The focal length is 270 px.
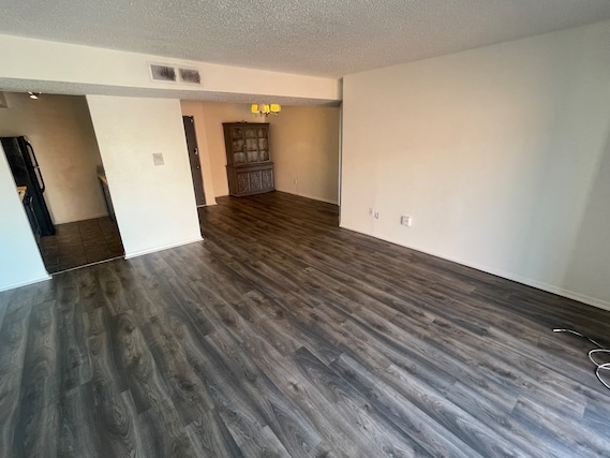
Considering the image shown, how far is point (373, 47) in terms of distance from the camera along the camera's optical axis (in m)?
2.62

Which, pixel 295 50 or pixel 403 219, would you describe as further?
pixel 403 219

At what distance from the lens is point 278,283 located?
10.00 ft

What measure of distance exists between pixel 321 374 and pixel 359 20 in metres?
2.57

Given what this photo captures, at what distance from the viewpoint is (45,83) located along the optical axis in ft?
7.94

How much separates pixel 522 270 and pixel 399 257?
1.29 m

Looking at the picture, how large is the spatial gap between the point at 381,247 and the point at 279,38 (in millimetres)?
2832

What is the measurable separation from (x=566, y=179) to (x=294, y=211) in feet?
14.1

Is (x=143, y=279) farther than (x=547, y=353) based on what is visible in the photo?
Yes

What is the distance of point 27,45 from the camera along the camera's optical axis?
2237 mm

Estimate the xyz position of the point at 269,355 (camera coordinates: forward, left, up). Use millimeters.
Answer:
(2072, 262, -941)

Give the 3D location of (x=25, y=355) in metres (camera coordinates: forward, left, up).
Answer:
(2.17, 2.14, -0.96)

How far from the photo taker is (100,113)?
3189 millimetres

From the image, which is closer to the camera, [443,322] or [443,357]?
[443,357]

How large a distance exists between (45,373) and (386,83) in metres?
4.40

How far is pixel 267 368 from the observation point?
1961 mm

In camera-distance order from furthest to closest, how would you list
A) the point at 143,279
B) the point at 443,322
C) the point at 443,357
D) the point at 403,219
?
the point at 403,219, the point at 143,279, the point at 443,322, the point at 443,357

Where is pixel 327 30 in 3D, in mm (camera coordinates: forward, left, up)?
(2150, -185, 1614)

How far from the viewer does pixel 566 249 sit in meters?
2.53

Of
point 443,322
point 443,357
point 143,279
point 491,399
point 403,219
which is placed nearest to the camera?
point 491,399

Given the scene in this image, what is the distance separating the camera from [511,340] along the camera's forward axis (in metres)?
2.12

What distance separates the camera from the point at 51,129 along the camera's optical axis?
484 centimetres

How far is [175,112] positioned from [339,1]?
9.12 ft
